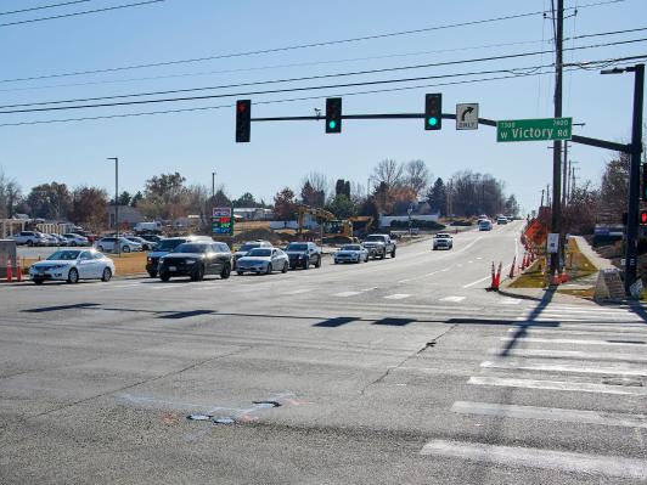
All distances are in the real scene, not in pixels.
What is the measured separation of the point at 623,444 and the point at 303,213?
72.8 m

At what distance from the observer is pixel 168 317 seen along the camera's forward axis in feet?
56.5

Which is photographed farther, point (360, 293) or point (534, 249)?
point (534, 249)

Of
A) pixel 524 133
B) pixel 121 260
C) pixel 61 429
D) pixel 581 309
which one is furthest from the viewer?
pixel 121 260

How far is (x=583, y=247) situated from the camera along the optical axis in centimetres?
7306

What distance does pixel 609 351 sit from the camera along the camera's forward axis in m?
12.6

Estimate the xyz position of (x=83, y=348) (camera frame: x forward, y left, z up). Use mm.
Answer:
(12461, 4004, -1764)

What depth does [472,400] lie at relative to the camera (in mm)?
8641

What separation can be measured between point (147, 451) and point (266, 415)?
1.64 m

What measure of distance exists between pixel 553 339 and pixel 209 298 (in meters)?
11.6

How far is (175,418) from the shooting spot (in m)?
7.69

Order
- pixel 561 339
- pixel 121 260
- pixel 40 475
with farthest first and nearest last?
pixel 121 260
pixel 561 339
pixel 40 475

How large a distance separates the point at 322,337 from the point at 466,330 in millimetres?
3497

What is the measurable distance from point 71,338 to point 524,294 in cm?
1794

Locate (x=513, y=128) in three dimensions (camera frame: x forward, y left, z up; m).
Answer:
(26.13, -6.65, 3.99)

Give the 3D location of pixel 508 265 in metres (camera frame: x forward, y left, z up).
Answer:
(52.88, -13.12, -1.64)

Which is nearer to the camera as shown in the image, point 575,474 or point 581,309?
point 575,474

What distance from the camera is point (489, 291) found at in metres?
29.6

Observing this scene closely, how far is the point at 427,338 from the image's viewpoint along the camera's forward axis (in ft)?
47.2

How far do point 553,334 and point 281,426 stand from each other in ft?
30.1

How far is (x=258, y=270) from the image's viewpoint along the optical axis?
39031 millimetres

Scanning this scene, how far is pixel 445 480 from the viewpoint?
5785mm

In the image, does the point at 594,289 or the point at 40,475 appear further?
the point at 594,289
